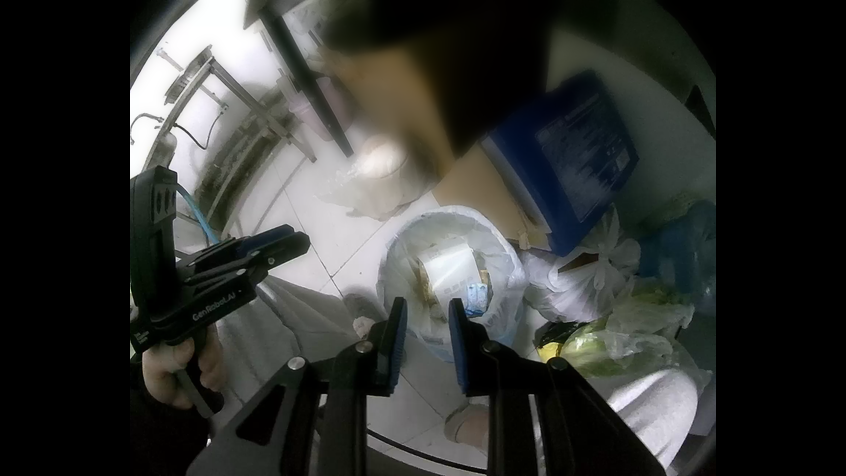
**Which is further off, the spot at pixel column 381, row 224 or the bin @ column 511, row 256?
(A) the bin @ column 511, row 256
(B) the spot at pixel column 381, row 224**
B

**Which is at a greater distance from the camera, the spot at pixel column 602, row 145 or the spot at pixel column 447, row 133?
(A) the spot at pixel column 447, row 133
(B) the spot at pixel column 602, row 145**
A

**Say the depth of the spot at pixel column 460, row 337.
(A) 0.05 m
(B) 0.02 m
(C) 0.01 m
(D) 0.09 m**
D

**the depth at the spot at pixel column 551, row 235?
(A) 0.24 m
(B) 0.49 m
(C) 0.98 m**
A

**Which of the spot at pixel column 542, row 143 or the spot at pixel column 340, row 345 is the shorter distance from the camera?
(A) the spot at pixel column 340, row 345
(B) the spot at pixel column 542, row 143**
B

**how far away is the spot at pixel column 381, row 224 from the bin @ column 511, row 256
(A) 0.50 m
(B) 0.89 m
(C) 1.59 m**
A

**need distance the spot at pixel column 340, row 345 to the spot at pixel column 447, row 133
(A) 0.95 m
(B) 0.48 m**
B

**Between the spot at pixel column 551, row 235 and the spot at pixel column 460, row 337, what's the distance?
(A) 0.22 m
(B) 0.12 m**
A

